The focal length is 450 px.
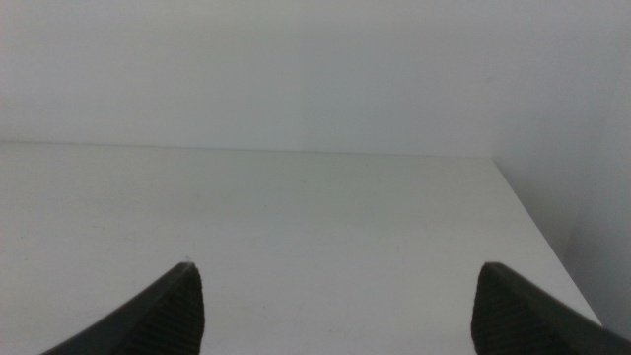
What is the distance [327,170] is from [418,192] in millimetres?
124

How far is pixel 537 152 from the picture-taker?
0.638m

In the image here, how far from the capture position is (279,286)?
1.293 feet

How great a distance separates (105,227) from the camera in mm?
469

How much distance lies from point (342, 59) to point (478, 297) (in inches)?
20.13

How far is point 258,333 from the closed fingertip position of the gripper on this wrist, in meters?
0.248

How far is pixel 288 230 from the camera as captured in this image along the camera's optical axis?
47.3 cm

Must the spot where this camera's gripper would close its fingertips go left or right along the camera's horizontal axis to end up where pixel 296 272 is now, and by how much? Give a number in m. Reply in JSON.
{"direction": "left", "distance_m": 0.025}

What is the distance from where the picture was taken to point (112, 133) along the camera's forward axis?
667 millimetres

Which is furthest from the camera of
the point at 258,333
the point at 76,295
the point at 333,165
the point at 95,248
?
the point at 333,165

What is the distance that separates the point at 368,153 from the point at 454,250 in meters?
0.236

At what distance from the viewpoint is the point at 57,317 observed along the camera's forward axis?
1.160 ft

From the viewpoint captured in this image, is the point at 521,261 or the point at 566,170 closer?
the point at 521,261

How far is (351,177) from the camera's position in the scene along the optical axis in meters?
0.582

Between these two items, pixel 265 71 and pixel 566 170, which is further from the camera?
pixel 566 170

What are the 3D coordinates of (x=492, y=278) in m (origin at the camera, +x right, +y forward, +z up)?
(0.042, 0.107, -0.024)

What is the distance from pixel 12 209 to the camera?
493 millimetres

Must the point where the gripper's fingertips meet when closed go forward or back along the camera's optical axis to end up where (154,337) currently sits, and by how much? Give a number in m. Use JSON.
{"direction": "back", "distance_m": 0.030}

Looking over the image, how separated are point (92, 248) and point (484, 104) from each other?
1.670 feet

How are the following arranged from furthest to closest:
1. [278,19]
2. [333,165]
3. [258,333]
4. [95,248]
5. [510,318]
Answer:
[333,165] > [278,19] > [95,248] > [258,333] > [510,318]

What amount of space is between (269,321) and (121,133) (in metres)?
0.438

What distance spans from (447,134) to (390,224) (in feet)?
0.694

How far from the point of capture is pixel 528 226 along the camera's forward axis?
0.500 meters

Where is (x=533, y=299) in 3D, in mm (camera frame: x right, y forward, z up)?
(46, 94, -26)

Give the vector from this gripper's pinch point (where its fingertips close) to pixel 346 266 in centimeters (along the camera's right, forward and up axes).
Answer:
(2.3, 30.3, -5.3)

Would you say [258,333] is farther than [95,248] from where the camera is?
No

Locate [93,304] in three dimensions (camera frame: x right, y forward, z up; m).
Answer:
(-0.182, 0.368, -0.104)
